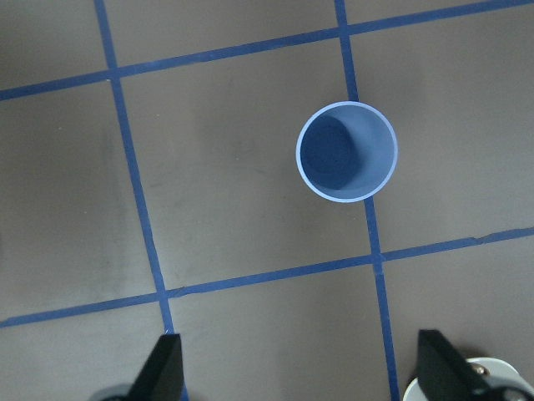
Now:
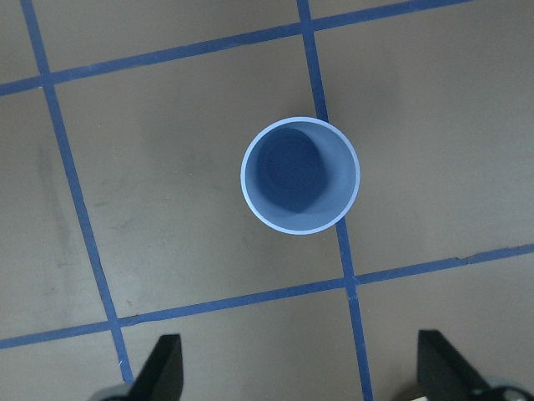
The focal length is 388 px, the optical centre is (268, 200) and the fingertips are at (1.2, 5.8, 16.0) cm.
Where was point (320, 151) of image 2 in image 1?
[355, 138]
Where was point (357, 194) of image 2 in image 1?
[393, 170]
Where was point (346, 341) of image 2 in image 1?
[372, 313]
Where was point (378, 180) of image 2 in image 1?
[403, 166]
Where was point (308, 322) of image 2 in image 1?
[338, 295]
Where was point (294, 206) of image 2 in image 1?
[332, 186]
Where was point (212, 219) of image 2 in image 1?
[254, 200]
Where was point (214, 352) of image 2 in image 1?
[252, 323]
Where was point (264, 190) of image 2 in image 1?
[306, 171]
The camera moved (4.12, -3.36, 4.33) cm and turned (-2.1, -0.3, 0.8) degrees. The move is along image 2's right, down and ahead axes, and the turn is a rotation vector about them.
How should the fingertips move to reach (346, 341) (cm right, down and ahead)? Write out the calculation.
In image 1: (372, 313)
Lens distortion: small
With the camera's turn undone = (372, 313) rotated by (2.1, 0.3, -0.8) degrees = (375, 296)
Parallax in y = 296 - 341 = -45 px
Pixels from centre = 296 - 200 = 96 px
Depth = (focal length × move down - pixels from centre × move ahead) / parallax = (388 × (-3.36) - 96 × 4.33) / (-45) = (-1303.68 - 415.68) / (-45) = -1719.36 / (-45) = 38.2 cm
Right of the camera = (x - centre x) × depth / focal length = (346 - 268) × 38.2 / 388 = 7.7 cm
Down from the camera = (y - centre y) × depth / focal length = (341 - 200) × 38.2 / 388 = 13.9 cm
From the fingertips = (right, down, depth) - fingertips = (7.7, 13.9, 38.2) - (1.2, 5.8, 16.0) = (6.5, 8.1, 22.2) cm
Between the fingers? no
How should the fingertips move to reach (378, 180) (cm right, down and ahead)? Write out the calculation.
In image 1: (403, 166)
Lens distortion: small
With the camera's turn undone = (403, 166) rotated by (2.1, 0.3, -0.8) degrees = (405, 150)
Parallax in y = 150 - 180 = -30 px
Pixels from centre = 150 - 200 = -50 px
Depth = (focal length × move down - pixels from centre × move ahead) / parallax = (388 × (-3.36) - (-50) × 4.33) / (-30) = (-1303.68 - (-216.5)) / (-30) = -1087.18 / (-30) = 36.2 cm
Right of the camera = (x - centre x) × depth / focal length = (378 - 268) × 36.2 / 388 = 10.3 cm
Down from the camera = (y - centre y) × depth / focal length = (180 - 200) × 36.2 / 388 = -1.9 cm
From the fingertips = (right, down, depth) - fingertips = (10.3, -1.9, 36.2) - (1.2, 5.8, 16.0) = (9.1, -7.7, 20.2) cm
Between the fingers? no
